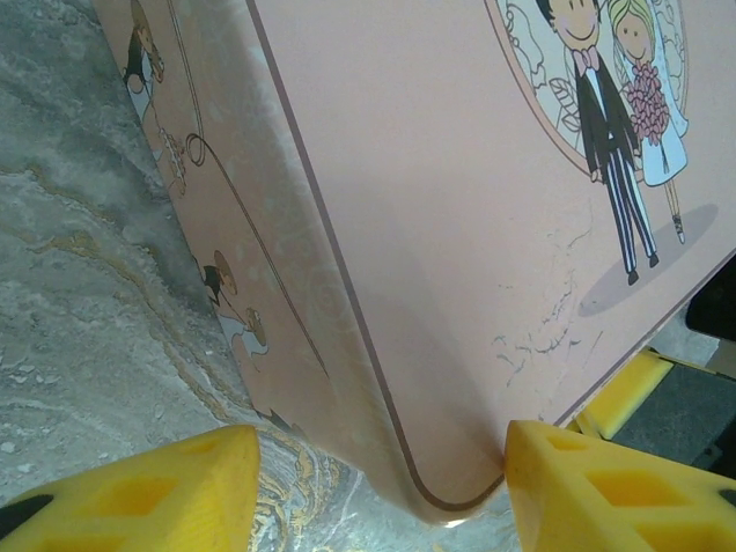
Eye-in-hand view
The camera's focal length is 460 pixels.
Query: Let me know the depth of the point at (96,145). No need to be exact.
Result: Close to 13 cm.
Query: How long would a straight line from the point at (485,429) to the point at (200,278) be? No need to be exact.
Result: Best guess: 10 cm.
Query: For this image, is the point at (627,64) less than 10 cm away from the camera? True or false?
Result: false
